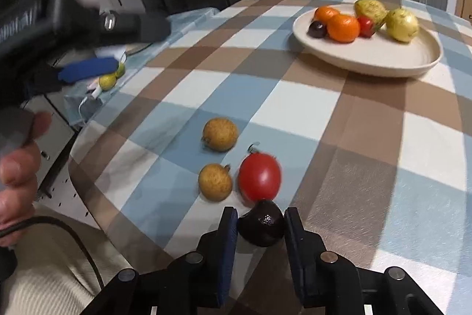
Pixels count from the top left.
With scissors working down from the picture's top, which of the red tomato at (259, 177) or the dark plum do they reach first?
the red tomato
Once the picture is rotated 180 degrees, which would have the larger top-origin y pixel value, the dark plum or the red tomato at (259, 177)?
the red tomato
